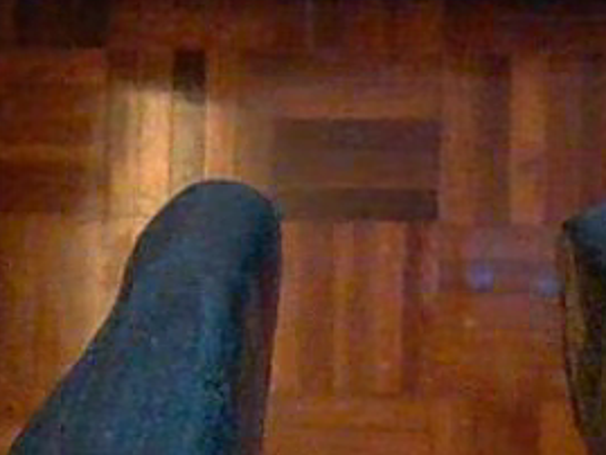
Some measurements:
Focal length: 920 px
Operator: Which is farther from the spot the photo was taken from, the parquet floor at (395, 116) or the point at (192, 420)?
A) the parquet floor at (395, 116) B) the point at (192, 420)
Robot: A) the parquet floor at (395, 116)
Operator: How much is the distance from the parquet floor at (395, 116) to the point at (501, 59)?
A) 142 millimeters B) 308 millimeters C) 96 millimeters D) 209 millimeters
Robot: C) 96 millimeters
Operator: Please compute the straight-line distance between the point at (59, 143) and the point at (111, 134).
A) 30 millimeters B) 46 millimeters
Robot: B) 46 millimeters
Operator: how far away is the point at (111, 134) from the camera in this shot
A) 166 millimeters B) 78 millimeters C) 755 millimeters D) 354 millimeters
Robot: C) 755 millimeters
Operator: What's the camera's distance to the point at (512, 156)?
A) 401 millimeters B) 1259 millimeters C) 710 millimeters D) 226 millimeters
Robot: C) 710 millimeters
